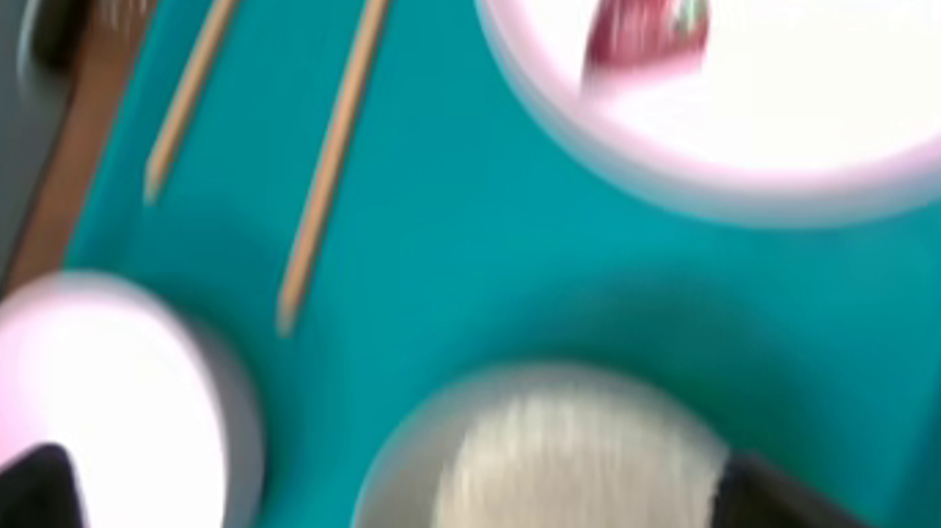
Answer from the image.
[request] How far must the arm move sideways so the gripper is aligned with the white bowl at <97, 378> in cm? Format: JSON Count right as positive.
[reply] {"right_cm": -10.8}
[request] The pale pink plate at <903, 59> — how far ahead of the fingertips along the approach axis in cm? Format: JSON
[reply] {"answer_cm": 17.0}
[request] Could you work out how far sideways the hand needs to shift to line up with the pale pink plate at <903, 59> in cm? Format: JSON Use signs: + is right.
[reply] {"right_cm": 14.4}
